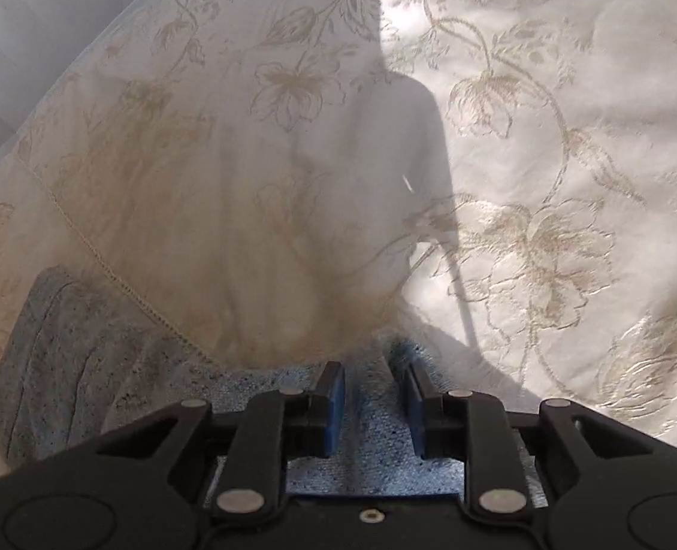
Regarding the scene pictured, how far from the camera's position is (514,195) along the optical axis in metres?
0.212

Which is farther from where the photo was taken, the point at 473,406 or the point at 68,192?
the point at 68,192

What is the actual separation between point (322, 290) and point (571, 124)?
0.163 m

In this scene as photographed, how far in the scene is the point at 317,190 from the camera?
249 mm

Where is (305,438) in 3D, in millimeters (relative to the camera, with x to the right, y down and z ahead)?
(-8, 36, 94)

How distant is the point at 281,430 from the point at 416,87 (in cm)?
24.3

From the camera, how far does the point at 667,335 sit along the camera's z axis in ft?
0.520

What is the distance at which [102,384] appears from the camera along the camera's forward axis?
0.186 metres

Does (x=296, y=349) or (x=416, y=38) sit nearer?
(x=296, y=349)

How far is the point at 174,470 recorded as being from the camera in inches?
2.56

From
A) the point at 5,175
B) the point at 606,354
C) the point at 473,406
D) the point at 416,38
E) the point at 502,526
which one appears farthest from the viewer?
the point at 5,175

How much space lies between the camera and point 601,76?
0.711 ft

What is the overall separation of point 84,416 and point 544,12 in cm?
37.3

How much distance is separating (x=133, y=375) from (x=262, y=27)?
0.318 meters

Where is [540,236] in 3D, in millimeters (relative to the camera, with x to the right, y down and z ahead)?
(96, -18, 199)

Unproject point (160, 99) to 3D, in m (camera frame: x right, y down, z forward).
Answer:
(-0.168, -0.161, 0.371)

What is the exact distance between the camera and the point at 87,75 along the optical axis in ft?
1.596

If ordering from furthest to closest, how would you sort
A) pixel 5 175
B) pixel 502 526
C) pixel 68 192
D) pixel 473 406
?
pixel 5 175
pixel 68 192
pixel 473 406
pixel 502 526

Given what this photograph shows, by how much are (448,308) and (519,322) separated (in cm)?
3.2

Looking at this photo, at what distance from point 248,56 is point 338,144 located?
0.505 ft

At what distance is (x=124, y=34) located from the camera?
0.494 m

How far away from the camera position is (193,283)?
255mm
